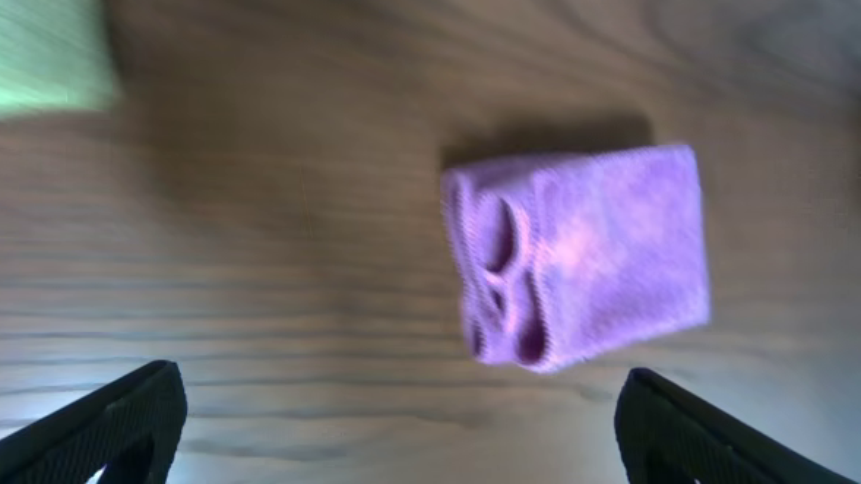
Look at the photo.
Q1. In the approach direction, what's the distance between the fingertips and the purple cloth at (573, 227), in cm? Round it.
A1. ~13 cm

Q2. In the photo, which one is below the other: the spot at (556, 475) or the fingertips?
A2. the spot at (556, 475)

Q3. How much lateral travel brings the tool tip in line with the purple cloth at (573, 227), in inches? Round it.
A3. right: 3 in

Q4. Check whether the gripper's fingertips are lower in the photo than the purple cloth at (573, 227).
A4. yes

